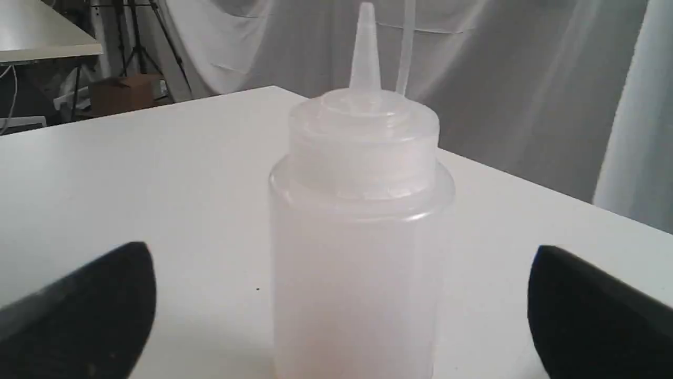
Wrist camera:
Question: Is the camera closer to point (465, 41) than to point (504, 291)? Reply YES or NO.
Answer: NO

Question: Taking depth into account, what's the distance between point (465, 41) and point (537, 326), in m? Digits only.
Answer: 1.261

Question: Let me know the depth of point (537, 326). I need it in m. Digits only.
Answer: 0.106

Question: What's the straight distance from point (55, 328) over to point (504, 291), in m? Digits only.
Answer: 0.332

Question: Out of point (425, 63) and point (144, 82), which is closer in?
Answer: point (425, 63)

